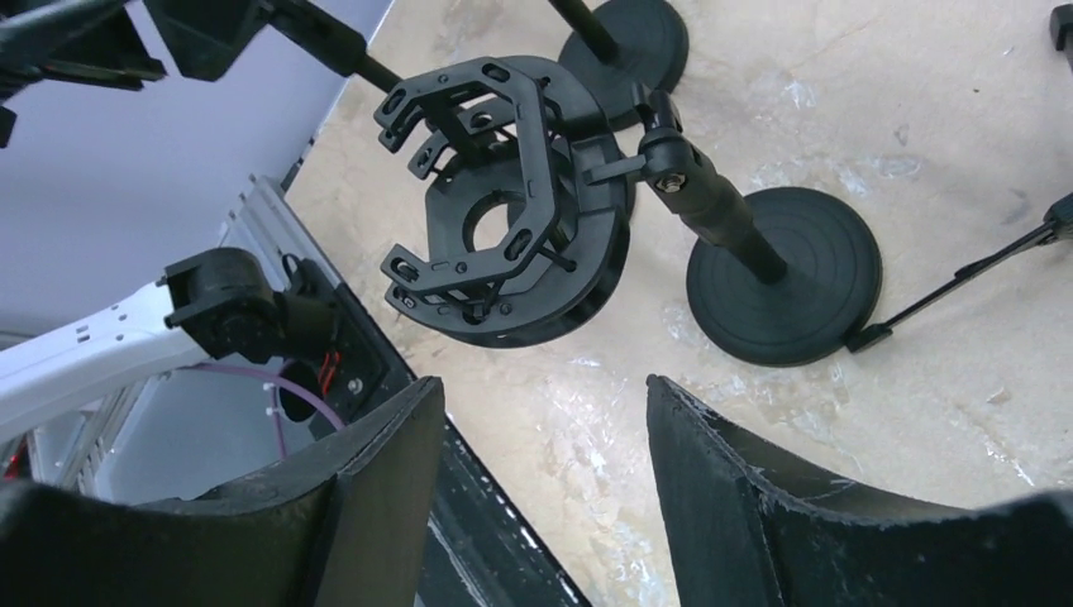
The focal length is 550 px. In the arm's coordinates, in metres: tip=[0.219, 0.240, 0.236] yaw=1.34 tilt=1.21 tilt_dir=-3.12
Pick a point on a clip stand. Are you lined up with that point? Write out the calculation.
Clip stand: pixel (628, 43)
Where the gripper would land if lowered vertically: (753, 453)
Error right in the picture ≈ -0.046 m
Error up in the picture ≈ 0.299 m
Picture right, in the arm's axes = (cos(yaw), sin(yaw)) = (cos(1.34), sin(1.34)) = (0.229, 0.973)
Picture up, in the arm's axes = (-sin(yaw), cos(yaw)) = (-0.973, 0.229)
Move = error right * picture right + error up * picture up = -0.046 * (0.229, 0.973) + 0.299 * (-0.973, 0.229) = (-0.301, 0.024) m
Target = tip + move = (0.219, 0.240) + (-0.301, 0.024) = (-0.082, 0.264) m
Distance to move = sqrt((-0.301)^2 + 0.024^2) = 0.302 m
Lined up (within 0.02 m)? 0.302 >= 0.02, so no
